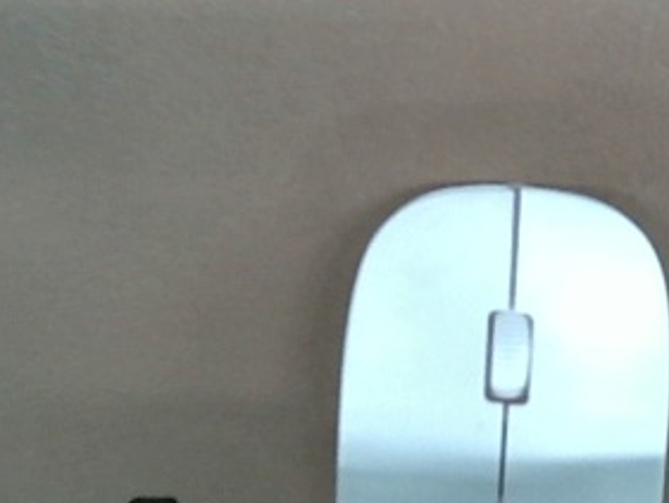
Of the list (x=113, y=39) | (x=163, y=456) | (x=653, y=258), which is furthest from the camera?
(x=163, y=456)

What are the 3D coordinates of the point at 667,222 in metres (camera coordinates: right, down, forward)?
(0.061, -0.005, 0.162)

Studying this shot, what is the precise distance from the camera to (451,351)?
155mm

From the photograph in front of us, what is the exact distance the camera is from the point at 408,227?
15.8 centimetres

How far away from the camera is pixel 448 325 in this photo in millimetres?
155

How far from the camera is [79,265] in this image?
186mm

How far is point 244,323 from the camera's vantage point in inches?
7.22

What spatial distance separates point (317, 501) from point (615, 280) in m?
0.08

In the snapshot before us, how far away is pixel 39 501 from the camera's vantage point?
0.20 metres

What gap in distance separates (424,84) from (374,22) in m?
0.01

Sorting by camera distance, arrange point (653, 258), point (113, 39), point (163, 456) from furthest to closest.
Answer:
1. point (163, 456)
2. point (113, 39)
3. point (653, 258)

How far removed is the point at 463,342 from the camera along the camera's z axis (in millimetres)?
154

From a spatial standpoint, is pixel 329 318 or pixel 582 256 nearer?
pixel 582 256

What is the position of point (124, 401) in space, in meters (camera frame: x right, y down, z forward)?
(-0.040, 0.029, 0.192)

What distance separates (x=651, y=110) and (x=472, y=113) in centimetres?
3.2

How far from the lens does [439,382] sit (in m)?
0.16

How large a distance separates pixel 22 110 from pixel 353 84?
0.199 ft

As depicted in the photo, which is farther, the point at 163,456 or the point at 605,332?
the point at 163,456

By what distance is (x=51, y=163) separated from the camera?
0.594 feet

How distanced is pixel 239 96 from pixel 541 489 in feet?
0.29

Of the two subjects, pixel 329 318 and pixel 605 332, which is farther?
pixel 329 318

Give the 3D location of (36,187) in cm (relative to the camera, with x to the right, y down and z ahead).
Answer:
(-5.4, -1.2, 18.3)

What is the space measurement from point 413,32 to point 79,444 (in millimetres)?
105
